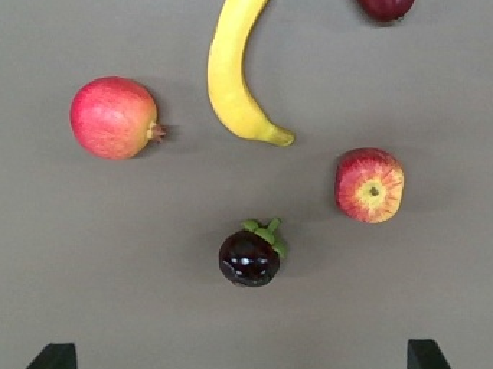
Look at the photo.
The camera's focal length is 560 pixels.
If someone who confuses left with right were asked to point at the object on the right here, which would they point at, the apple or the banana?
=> the banana
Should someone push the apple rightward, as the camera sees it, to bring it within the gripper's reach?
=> no
